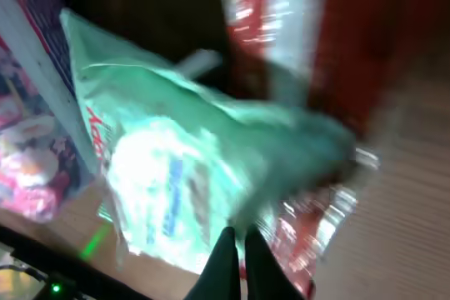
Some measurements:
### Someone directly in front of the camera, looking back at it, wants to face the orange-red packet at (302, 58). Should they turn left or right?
left

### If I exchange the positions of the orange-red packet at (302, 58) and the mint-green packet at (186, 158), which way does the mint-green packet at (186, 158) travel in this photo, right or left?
right

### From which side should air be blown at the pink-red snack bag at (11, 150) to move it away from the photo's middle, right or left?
right

